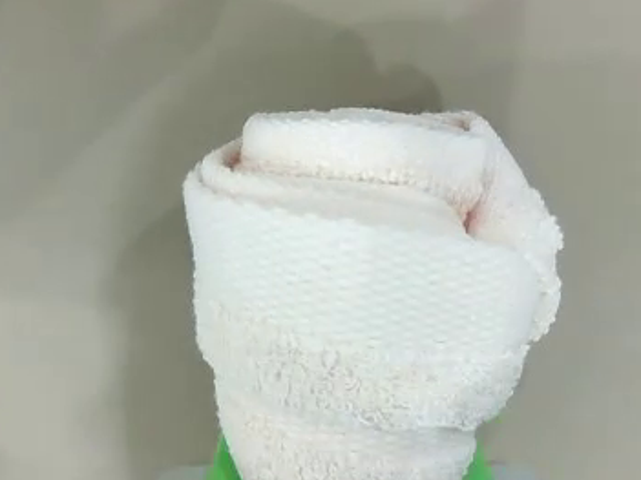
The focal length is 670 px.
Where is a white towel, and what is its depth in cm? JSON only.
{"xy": [378, 247], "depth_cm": 9.4}
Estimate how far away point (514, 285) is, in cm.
9.9
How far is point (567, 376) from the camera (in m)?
0.18
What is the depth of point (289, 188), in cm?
10.0
